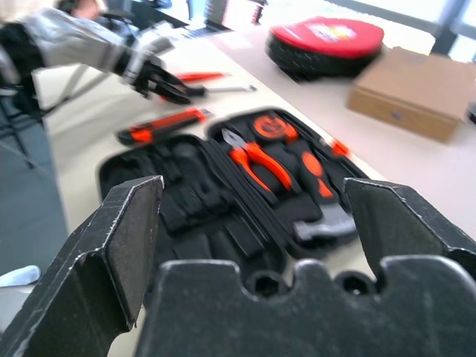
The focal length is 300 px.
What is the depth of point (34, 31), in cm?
36.8
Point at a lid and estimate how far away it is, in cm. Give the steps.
Pixel: (341, 37)
Opposite edges: (274, 27), (381, 43)
Size in pixels = √((381 - 274)² + (43 - 27)²) = 108 px
Physical size ≈ 21.4 cm
Distance from the camera = focal length × physical size / size in pixels = 300 × 21.4 / 108 = 59.4 cm
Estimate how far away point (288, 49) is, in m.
0.558
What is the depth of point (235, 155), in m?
0.385
